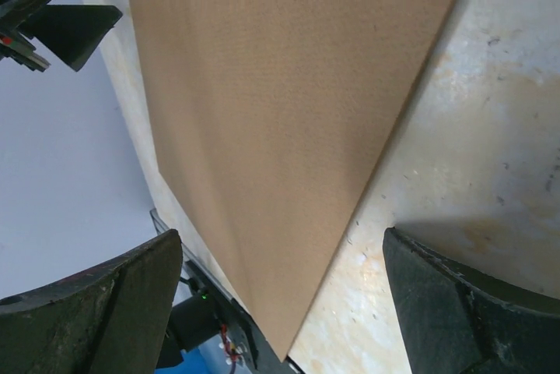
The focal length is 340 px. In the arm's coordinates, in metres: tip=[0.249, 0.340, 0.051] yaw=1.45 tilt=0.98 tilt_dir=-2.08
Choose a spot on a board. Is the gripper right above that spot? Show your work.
Board: at (274, 117)
Where the gripper would land: (342, 209)
Offset right in the picture ≈ -0.056 m
Offset up in the picture ≈ 0.031 m
Picture right, in the arm's axes = (cos(yaw), sin(yaw)) = (cos(1.45), sin(1.45)) = (0.121, 0.993)
Picture up, in the arm's axes = (-sin(yaw), cos(yaw)) = (-0.993, 0.121)
Move = offset right × picture right + offset up × picture up = -0.056 × (0.121, 0.993) + 0.031 × (-0.993, 0.121) = (-0.038, -0.052) m
New position = tip + move = (0.249, 0.340) + (-0.038, -0.052) = (0.211, 0.288) m
Distance to move = √((-0.038)² + (-0.052)²) = 0.064 m
Lined up (within 0.02 m)? 0.064 ≥ 0.02, so no
